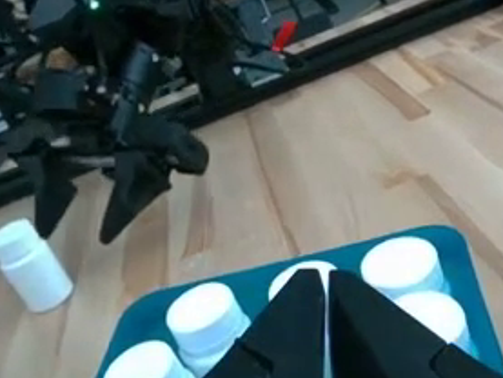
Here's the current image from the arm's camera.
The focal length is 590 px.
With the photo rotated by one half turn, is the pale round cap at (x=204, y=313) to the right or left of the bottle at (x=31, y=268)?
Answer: Left.
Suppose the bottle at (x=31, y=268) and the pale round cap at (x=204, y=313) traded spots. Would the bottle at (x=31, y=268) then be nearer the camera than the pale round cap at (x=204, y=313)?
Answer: Yes.
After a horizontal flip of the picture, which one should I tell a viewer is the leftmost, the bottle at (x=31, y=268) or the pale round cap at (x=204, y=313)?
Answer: The pale round cap.
